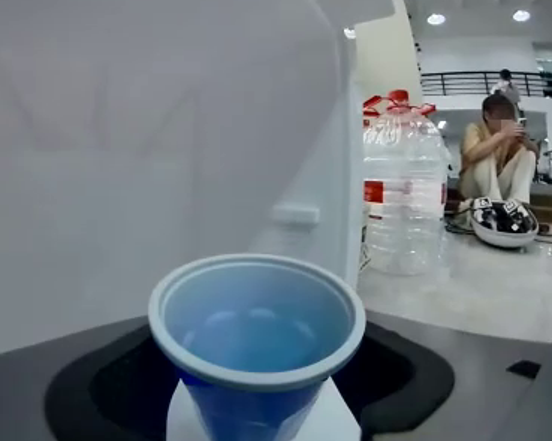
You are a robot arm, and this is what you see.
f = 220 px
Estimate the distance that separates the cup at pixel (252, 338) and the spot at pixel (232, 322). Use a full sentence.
The straight-line distance between the cup at pixel (252, 338) and the spot at pixel (232, 322) is 13 millimetres.
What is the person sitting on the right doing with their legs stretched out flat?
Their legs aren't flat; their knees are bent up.
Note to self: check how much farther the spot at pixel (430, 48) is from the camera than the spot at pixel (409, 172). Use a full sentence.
Subtracting the depth of the spot at pixel (409, 172) from that of the spot at pixel (430, 48) gives 4762 millimetres.
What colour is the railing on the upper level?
Black.
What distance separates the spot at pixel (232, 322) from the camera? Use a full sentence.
Along the camera's viewing axis, the spot at pixel (232, 322) is 101 millimetres out.
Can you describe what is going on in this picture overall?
A blue cup sits close to the camera between the dark parts of a gripper, in front of a large pale panel. To the right are big clear plastic bottles with red caps and a person sitting near a round container of dark and white items. Behind them is a bright indoor space with ceiling lights and a railing on an upper level.
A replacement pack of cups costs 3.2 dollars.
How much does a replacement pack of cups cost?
3.2 dollars.
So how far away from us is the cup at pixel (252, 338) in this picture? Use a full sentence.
The camera is separated from the cup at pixel (252, 338) by 102 millimetres.
